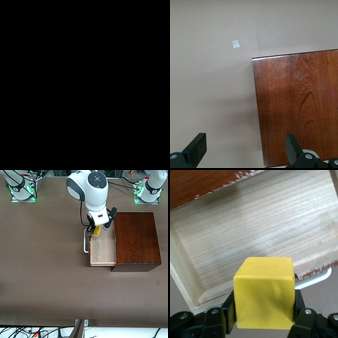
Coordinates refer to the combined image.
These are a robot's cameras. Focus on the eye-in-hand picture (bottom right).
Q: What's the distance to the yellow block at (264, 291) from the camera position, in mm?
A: In camera coordinates, the yellow block at (264, 291) has a depth of 123 mm.
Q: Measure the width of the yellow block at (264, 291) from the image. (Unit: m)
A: To grasp the yellow block at (264, 291), the gripper must open about 0.048 m.
